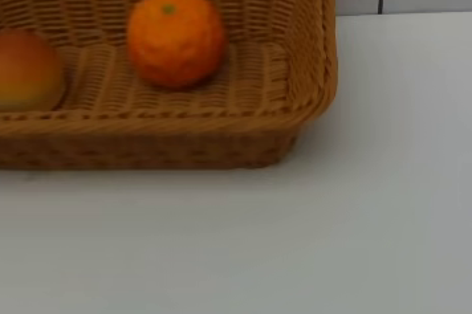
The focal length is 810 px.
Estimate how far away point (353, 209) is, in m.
0.519
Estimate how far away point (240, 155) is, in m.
0.532
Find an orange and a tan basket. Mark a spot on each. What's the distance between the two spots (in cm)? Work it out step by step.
Orange: at (174, 35), depth ≈ 56.0 cm
Tan basket: at (243, 119), depth ≈ 48.9 cm
Gap in the image plane ≈ 8.3 cm
Depth gap = 56.0 - 48.9 = 7.1 cm
Total distance = √(gap in the image plane² + depth gap²) = √(8.3² + 7.1²) = 10.9 cm
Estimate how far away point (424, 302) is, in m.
0.466
